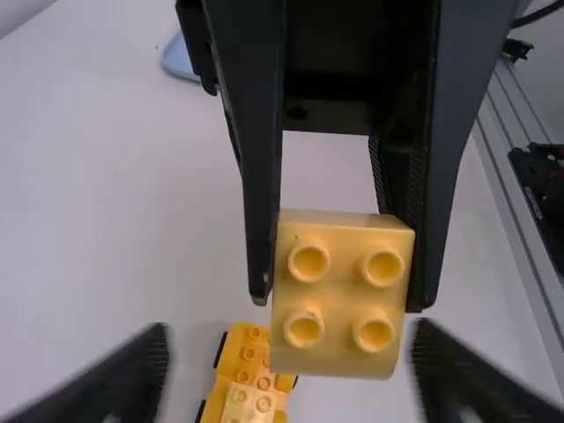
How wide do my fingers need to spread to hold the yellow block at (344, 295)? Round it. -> ~3 cm
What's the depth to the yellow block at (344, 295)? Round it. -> ~8 cm
